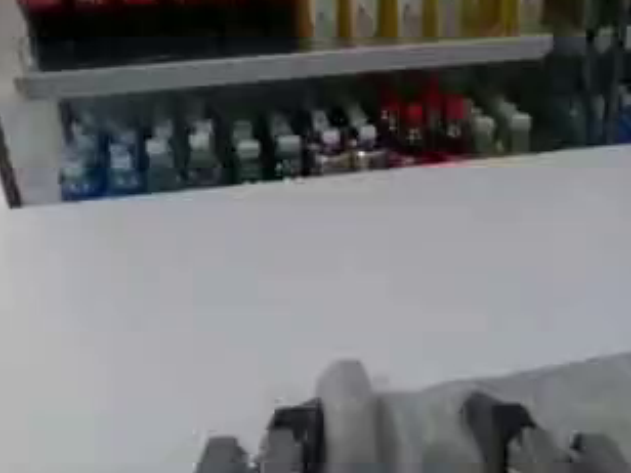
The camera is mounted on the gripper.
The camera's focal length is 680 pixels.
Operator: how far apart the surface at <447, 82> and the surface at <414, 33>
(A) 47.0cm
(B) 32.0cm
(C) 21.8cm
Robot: C
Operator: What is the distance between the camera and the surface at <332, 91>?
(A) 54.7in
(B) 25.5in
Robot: A
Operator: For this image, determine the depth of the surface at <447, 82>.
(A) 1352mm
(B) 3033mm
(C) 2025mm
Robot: A
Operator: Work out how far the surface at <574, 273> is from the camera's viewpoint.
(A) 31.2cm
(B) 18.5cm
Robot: A
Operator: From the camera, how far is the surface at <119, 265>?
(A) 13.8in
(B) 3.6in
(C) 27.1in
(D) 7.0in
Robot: A
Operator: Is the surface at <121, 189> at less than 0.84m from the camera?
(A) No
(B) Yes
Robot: A
